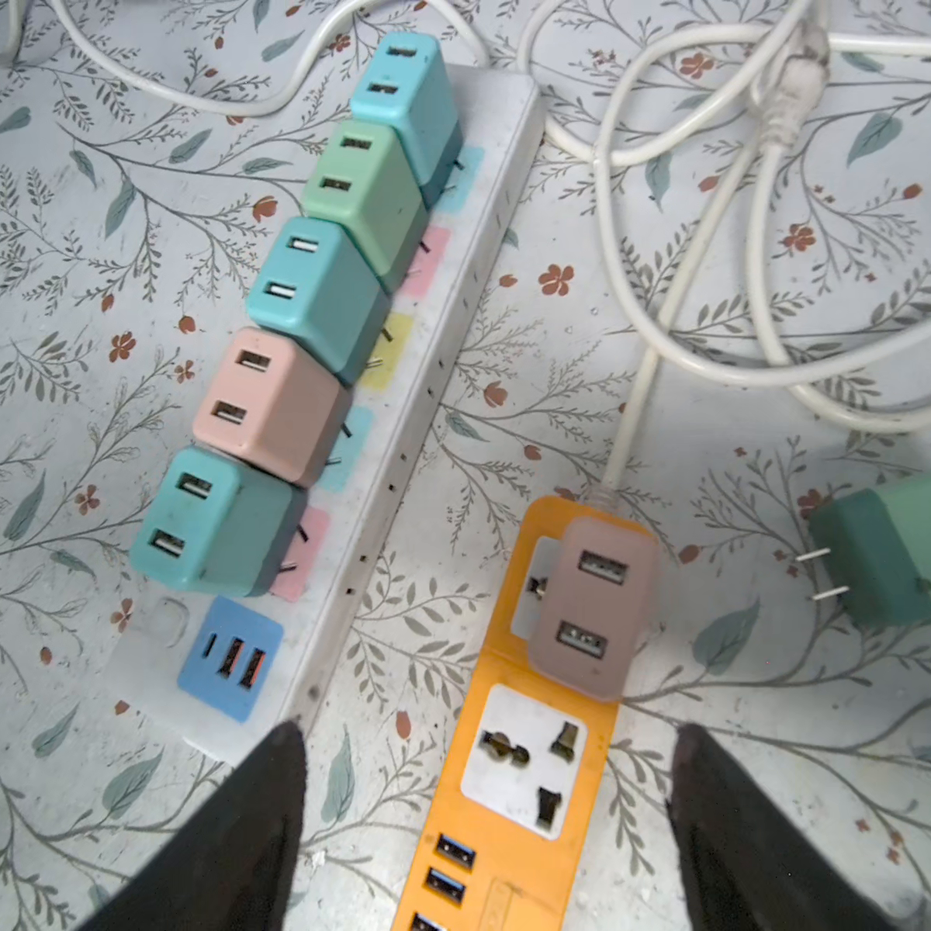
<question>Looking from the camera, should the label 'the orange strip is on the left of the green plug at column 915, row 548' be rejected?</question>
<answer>No.</answer>
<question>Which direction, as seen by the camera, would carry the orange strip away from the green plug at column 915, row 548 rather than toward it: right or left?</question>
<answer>Left.</answer>
